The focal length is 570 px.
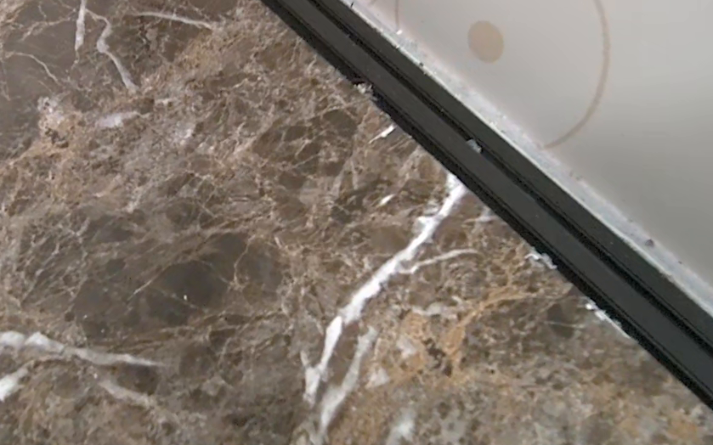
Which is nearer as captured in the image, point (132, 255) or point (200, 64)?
point (132, 255)

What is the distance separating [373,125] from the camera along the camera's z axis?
22.2 centimetres

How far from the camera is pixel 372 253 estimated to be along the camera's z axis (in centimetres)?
19.7

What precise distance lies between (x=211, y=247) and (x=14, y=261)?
0.068 m

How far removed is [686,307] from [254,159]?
6.91 inches

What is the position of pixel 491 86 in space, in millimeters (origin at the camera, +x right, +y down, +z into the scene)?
(57, -58, 290)

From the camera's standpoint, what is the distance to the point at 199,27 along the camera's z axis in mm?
233

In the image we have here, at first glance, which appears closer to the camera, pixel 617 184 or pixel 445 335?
pixel 445 335

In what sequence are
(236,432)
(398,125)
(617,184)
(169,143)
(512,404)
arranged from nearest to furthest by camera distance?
(236,432), (512,404), (169,143), (398,125), (617,184)

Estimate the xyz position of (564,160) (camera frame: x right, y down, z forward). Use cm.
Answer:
(8.5, -2.5, 28.4)

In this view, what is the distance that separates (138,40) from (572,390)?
0.634 feet

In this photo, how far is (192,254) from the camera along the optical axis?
0.607 ft

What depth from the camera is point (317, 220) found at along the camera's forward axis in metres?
0.199

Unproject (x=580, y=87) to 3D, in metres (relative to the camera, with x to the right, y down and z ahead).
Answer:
(0.084, -0.049, 0.261)

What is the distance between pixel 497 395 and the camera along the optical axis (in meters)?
0.182

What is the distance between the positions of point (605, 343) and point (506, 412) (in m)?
0.038

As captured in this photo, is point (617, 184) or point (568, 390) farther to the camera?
point (617, 184)

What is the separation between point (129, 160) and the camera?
19.8cm

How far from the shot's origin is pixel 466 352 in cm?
18.7

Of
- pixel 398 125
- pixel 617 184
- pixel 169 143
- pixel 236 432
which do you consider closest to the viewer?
pixel 236 432

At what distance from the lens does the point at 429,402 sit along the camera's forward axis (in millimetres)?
177

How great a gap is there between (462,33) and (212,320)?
17.9 cm

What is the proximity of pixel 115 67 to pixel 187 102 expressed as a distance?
0.035 metres
